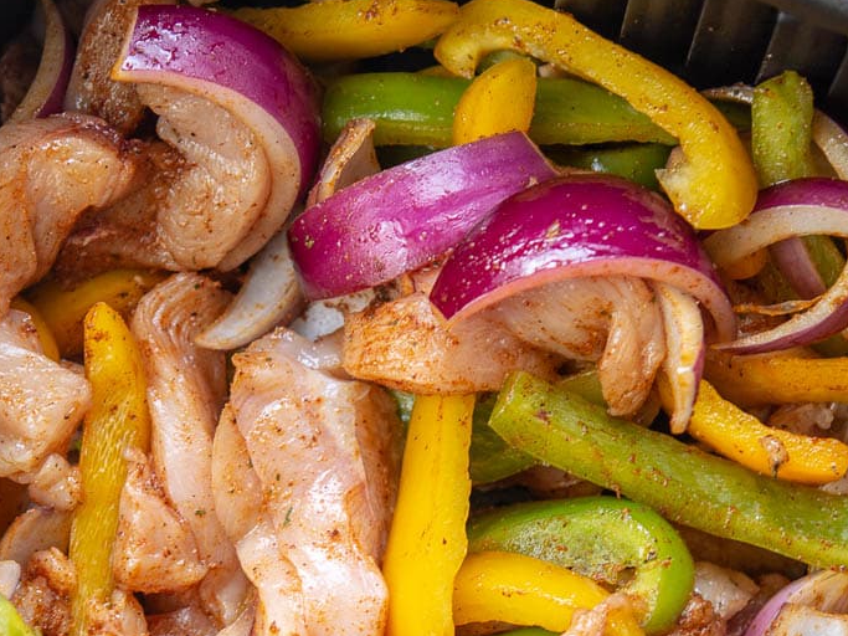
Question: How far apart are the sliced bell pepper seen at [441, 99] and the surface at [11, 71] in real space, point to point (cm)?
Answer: 9.7 cm

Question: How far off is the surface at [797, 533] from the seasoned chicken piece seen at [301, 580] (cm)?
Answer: 10.7 cm

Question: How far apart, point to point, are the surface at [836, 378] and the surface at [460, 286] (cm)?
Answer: 8.7 cm

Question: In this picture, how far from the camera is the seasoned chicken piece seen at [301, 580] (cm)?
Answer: 43.8 cm

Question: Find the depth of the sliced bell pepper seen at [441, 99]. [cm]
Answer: 46.0 cm

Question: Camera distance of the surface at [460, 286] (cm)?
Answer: 42.8 cm

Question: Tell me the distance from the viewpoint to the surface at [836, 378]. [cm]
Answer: 45.0 cm

